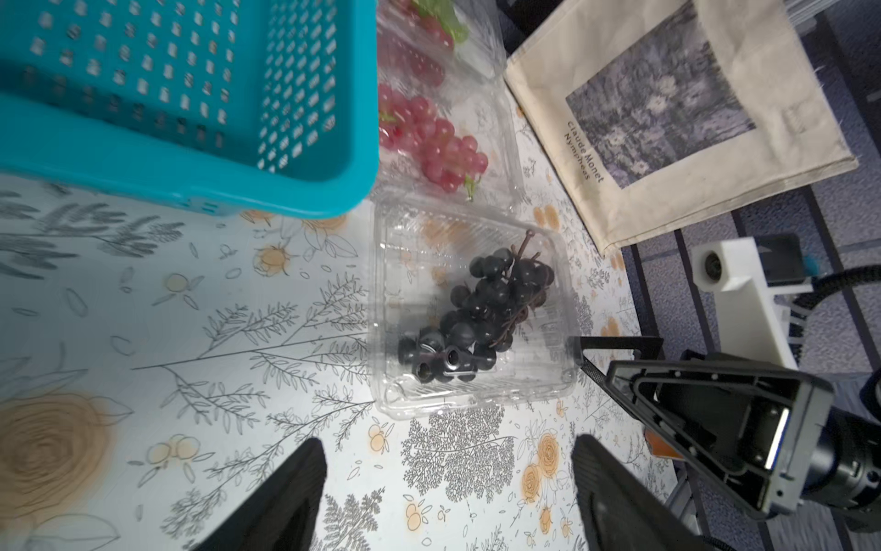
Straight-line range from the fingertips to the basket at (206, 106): 22.9 centimetres.
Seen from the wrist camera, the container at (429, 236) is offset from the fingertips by 1.4 centimetres left.
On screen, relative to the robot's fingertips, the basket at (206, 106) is higher.
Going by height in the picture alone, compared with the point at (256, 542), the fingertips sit higher.
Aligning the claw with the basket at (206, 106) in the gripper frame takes 14.7 centimetres left and 8.8 centimetres up.
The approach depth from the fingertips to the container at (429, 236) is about 21.5 centimetres.
